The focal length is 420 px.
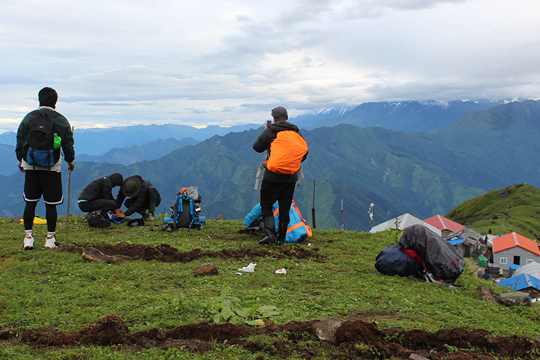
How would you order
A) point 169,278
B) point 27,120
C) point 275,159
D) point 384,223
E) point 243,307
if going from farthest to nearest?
point 384,223 > point 275,159 > point 27,120 > point 169,278 > point 243,307

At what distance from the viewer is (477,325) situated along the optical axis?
619cm

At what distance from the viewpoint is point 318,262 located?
9941mm

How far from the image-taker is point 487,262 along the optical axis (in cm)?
8162

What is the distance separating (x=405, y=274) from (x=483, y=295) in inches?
54.8

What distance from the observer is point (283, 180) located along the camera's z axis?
11.0 metres

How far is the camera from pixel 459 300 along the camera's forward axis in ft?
24.5

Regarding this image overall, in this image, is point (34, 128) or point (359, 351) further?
point (34, 128)

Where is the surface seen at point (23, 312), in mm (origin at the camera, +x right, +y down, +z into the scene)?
(-3418, 1843, 5609)

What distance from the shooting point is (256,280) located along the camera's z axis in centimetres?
782

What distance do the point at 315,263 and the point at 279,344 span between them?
499cm

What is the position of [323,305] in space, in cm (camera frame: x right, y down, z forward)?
(77, 189, 656)

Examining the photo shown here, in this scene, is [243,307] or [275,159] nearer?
[243,307]

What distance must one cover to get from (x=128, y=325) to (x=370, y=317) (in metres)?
3.31

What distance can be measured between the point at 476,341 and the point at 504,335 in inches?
22.9

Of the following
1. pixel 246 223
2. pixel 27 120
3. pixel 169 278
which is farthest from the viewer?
pixel 246 223

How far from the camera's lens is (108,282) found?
7.18 m

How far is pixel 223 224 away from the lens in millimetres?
14921

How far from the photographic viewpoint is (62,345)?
15.3 ft

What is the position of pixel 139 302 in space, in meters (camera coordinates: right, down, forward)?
(-1.93, 1.81, 6.13)

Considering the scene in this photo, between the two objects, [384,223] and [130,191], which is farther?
[384,223]

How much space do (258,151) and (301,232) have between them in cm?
257

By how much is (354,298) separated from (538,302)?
145 inches
